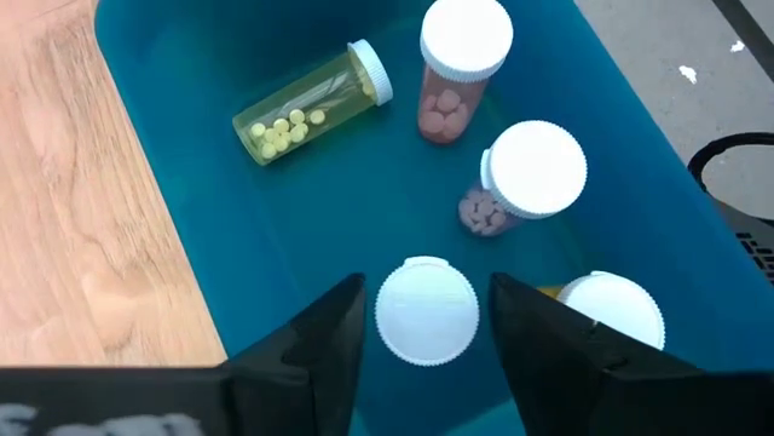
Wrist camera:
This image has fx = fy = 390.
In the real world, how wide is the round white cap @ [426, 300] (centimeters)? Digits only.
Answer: 2.5
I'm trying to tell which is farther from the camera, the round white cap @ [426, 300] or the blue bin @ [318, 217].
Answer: blue bin
